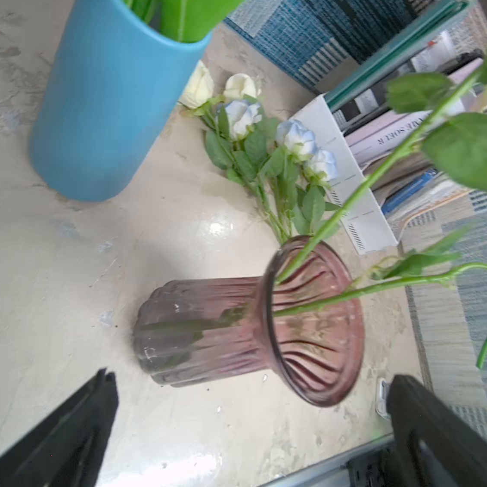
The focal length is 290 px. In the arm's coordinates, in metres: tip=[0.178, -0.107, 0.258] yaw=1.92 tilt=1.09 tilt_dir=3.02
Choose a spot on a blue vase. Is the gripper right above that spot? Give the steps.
Blue vase: pixel (121, 69)
Going straight down, the gripper lands at: (79, 377)
Offset right in the picture ≈ -0.053 m (measured parallel to the ground, though from here the point appears right of the landing spot)
Offset up in the picture ≈ 0.159 m
Picture right, in the arm's axes = (cos(yaw), sin(yaw)) = (cos(1.92), sin(1.92)) = (-0.342, 0.940)
Picture up, in the arm's axes = (-sin(yaw), cos(yaw)) = (-0.940, -0.342)
Move = offset right × picture right + offset up × picture up = -0.053 × (-0.342, 0.940) + 0.159 × (-0.940, -0.342) = (-0.131, -0.104) m
Target = tip + move = (0.178, -0.107) + (-0.131, -0.104) = (0.047, -0.211) m
Length of the move = √((-0.131)² + (-0.104)²) = 0.167 m
Lined up (within 0.02 m)? 0.167 ≥ 0.02, so no
